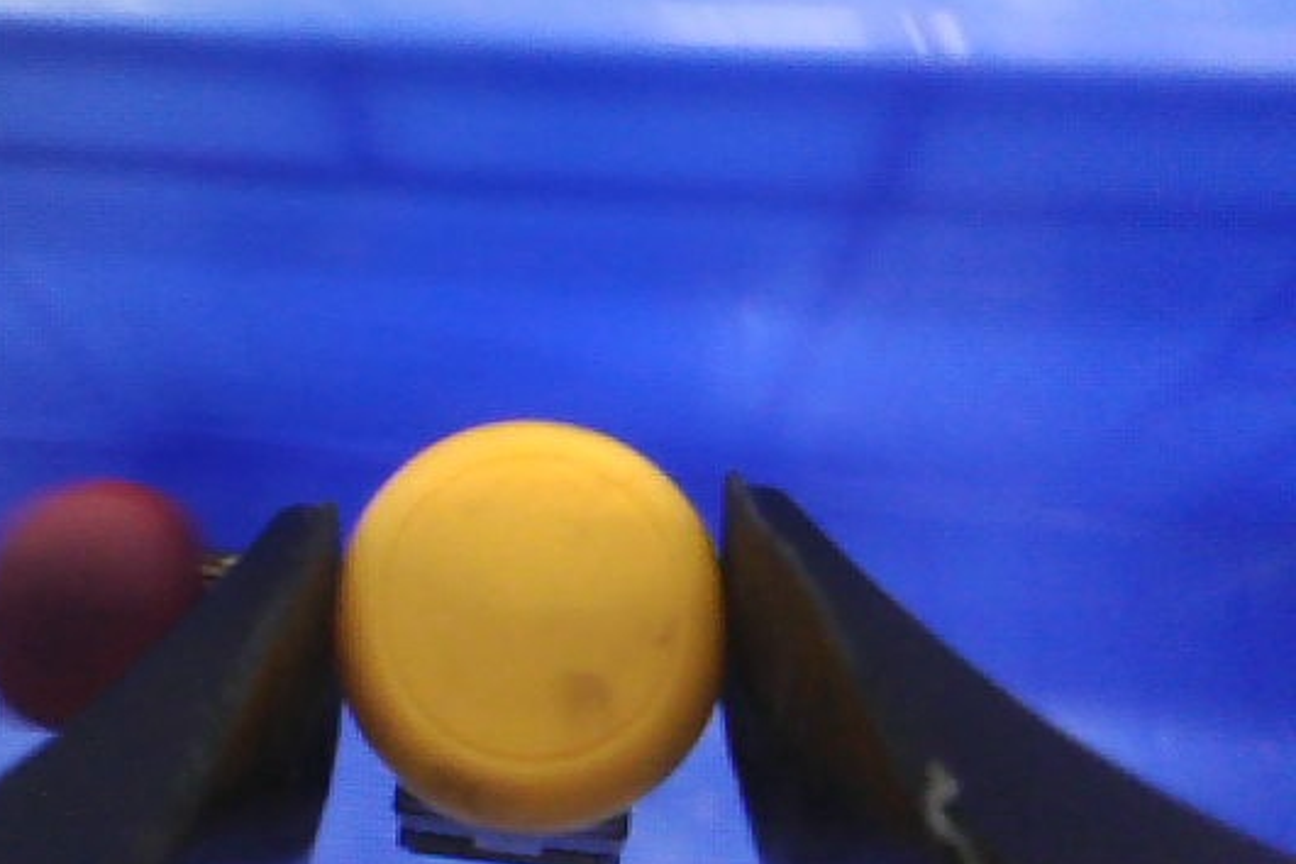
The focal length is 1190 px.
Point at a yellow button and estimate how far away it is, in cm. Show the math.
Pixel: (528, 616)
Opposite edges: (340, 627), (721, 627)
Span in pixels = 721 − 340 = 381 px
Actual span ≈ 3.4 cm
Depth = focal length × actual span ÷ span in pixels = 1190 × 3.4 ÷ 381 = 10.6 cm
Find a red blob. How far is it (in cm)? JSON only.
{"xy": [93, 569], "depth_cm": 18.5}
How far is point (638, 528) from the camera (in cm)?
10.9
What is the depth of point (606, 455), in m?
0.114
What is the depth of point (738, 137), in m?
0.145
